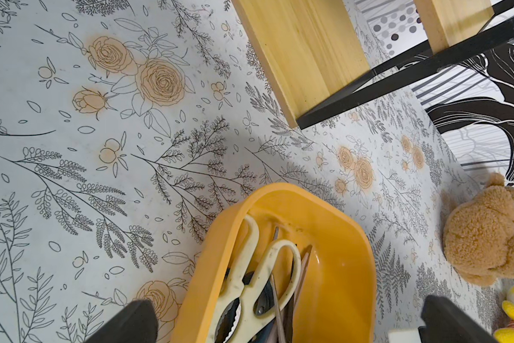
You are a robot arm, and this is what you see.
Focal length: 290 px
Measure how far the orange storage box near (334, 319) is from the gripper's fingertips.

approx 21.7 centimetres

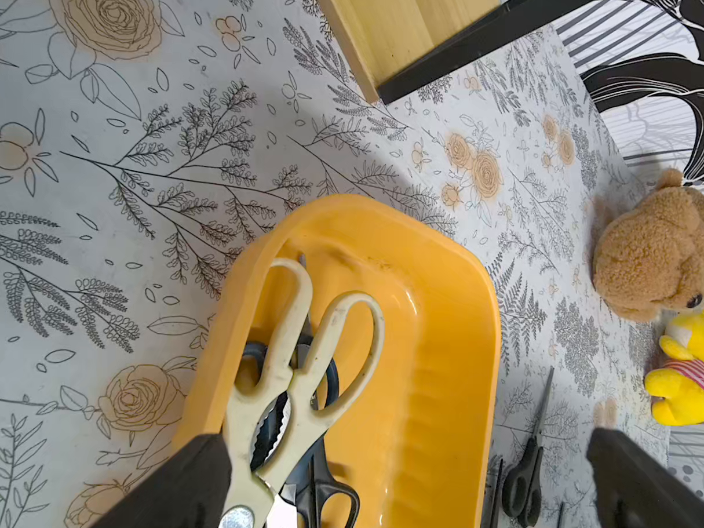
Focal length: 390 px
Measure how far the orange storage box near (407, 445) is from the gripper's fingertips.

approx 18.3 centimetres

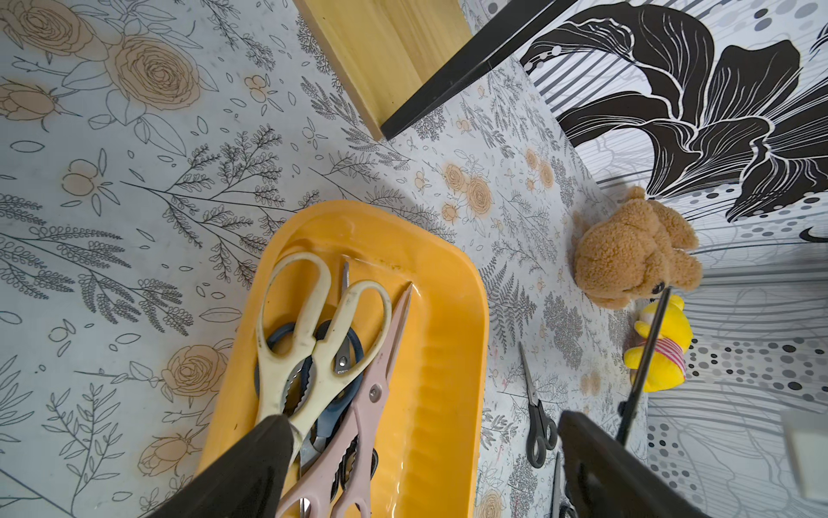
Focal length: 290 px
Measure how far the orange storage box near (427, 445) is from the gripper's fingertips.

approx 16.1 centimetres

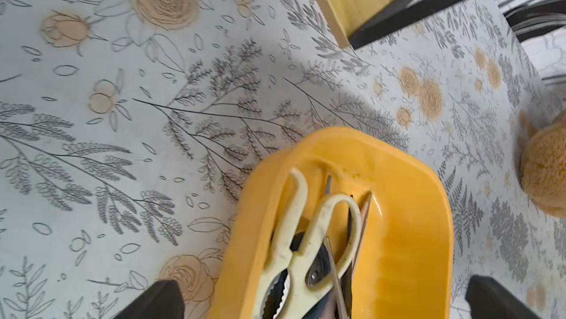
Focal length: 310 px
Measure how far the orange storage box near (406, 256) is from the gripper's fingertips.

approx 18.4 centimetres

